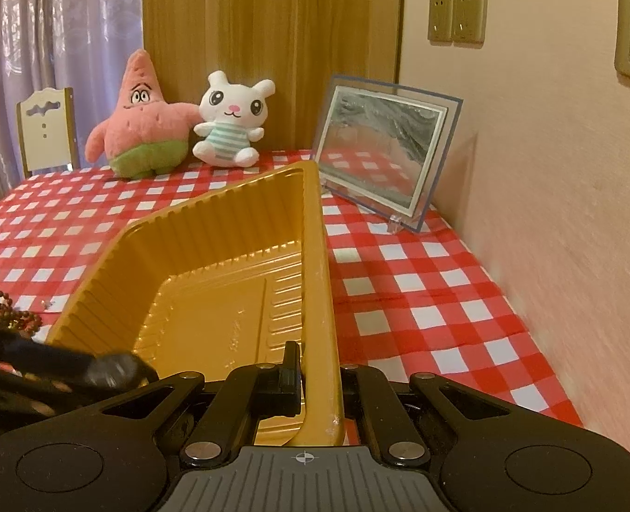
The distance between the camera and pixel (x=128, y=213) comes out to 45.8 centimeters.
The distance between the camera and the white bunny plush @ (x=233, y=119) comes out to 54.8 centimeters.
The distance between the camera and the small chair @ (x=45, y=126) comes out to 116.9 centimeters.
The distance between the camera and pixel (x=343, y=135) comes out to 47.0 centimeters.
